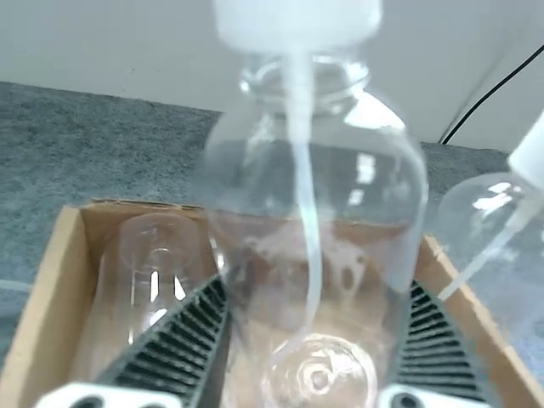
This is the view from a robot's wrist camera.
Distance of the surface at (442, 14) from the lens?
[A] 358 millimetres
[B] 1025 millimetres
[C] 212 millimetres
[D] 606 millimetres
A
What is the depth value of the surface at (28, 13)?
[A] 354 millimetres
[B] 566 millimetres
A
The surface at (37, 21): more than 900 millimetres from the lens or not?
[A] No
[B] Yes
A
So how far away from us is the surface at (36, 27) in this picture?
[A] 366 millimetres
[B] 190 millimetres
A
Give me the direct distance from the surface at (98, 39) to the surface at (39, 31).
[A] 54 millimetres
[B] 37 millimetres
A
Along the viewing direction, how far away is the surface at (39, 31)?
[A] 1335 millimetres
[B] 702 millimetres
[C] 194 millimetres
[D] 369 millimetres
D
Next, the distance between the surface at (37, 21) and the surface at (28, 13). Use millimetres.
10 millimetres
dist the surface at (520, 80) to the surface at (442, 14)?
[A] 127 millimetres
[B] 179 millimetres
A
